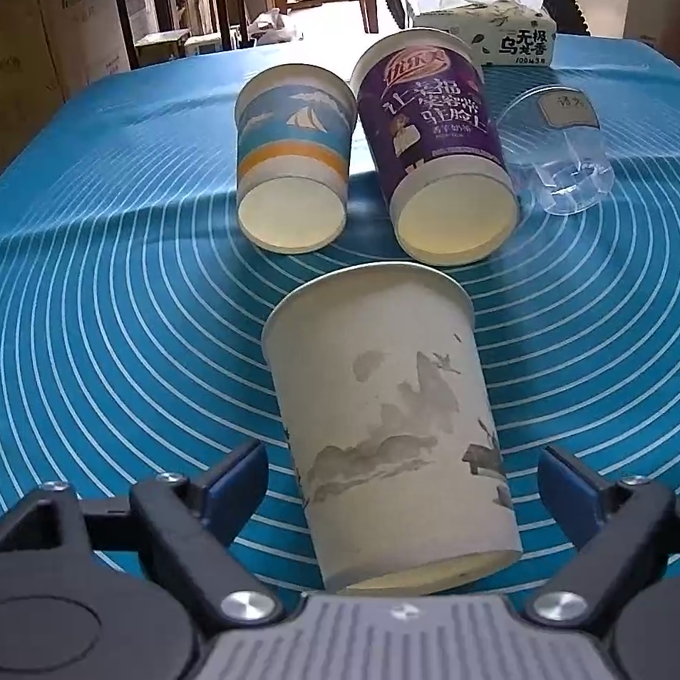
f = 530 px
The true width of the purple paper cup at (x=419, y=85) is 57 millimeters.
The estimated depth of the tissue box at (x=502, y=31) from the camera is 412 millimeters.
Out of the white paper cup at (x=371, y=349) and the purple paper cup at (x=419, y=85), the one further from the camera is the purple paper cup.
